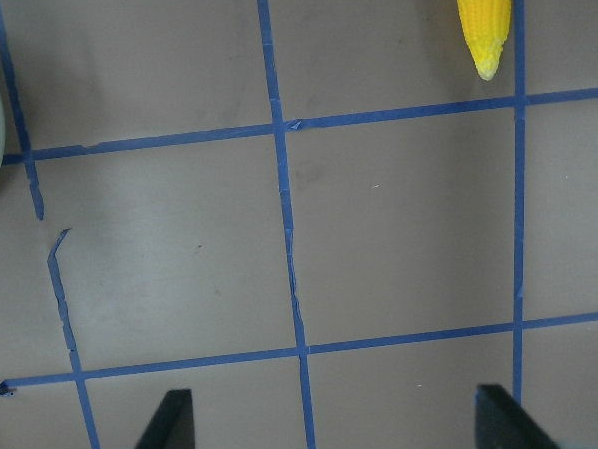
Based on this photo, what's the distance between the point at x=179, y=325 and the point at x=270, y=149, in centimeters? Answer in a sentence.
Answer:
From the point at x=179, y=325 to the point at x=270, y=149 it is 21.5 cm.
Based on this photo, what's the distance between the point at x=301, y=88 and the point at x=242, y=104, in centimeters? Answer in a sentence.
Answer:
From the point at x=301, y=88 to the point at x=242, y=104 it is 5.9 cm.
Based on this photo, what's the distance between the point at x=298, y=11 and the point at x=230, y=123, in centimeters? Answer in a sentence.
Answer:
From the point at x=298, y=11 to the point at x=230, y=123 it is 12.1 cm.
Which one's nearer, the point at x=298, y=11 or the point at x=179, y=325? Answer in a sentence.
Answer:
When the point at x=298, y=11 and the point at x=179, y=325 are compared by distance to the camera, the closer is the point at x=298, y=11.
Are the camera and the point at x=242, y=104 separated by more than 20 cm?
Answer:
yes
distance from camera to the point at x=230, y=123, in centimeters? Answer in a sentence.
Answer:
The camera is separated from the point at x=230, y=123 by 45.3 cm.
how far away is the point at x=301, y=88 from the camera in this shot
[centimeters] Answer in a sentence.
Answer:
Along the camera's viewing axis, the point at x=301, y=88 is 44.8 cm out.
I'd like the distance from the camera to the point at x=399, y=270. [centimeters] Answer in a sentence.
Answer:
The estimated depth of the point at x=399, y=270 from the camera is 49.9 cm.
